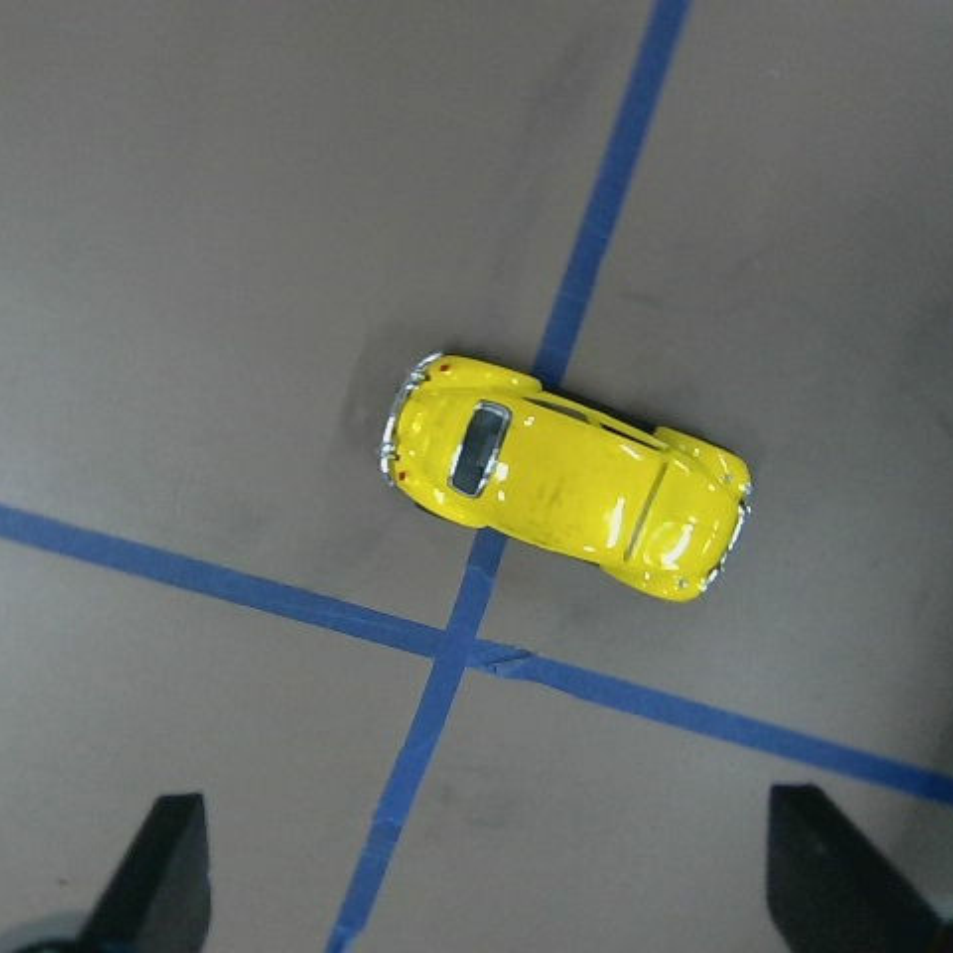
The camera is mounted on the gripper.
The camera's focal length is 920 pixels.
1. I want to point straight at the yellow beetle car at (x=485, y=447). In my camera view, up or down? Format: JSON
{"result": "up"}
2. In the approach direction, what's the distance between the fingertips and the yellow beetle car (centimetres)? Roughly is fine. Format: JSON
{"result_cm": 9}
